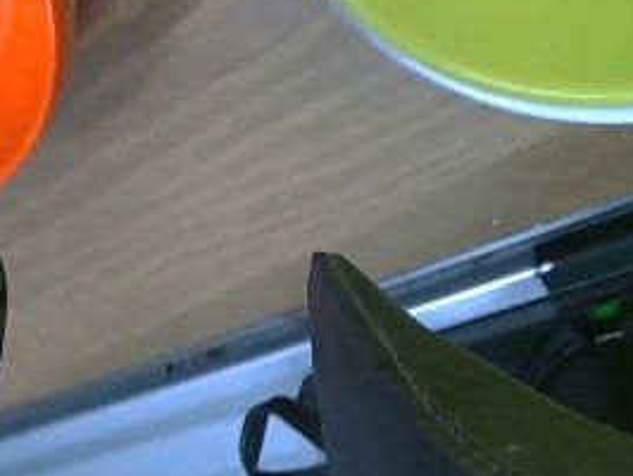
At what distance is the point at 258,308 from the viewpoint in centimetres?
29.3

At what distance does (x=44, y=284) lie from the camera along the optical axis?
30.6 centimetres

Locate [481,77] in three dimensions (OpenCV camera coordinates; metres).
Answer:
(0.029, -0.029, 0.168)

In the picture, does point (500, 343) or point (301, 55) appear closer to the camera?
point (301, 55)

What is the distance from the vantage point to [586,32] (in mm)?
176

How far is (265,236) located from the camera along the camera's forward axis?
0.277 metres

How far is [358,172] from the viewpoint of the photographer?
0.849 feet

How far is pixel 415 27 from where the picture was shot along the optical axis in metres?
0.168

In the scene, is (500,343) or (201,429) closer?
(500,343)

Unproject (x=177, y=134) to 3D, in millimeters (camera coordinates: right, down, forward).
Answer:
(-40, -30, 263)

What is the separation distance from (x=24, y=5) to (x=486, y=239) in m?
0.138

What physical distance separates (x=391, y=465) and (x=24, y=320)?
25.2 centimetres

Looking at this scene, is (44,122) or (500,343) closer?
(44,122)

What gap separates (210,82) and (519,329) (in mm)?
111

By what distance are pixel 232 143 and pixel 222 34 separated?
0.033 meters

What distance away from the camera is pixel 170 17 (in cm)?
24.2

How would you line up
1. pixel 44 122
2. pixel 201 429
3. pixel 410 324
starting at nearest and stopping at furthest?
pixel 410 324, pixel 44 122, pixel 201 429

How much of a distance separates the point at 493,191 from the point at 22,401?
19.1 cm

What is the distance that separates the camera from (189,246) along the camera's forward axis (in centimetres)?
28.4

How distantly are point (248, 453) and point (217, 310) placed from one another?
0.045m

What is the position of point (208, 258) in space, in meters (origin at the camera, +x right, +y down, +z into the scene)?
(-0.034, 0.006, 0.286)

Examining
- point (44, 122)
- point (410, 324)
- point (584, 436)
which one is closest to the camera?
point (584, 436)

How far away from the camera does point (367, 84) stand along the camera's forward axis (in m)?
0.243
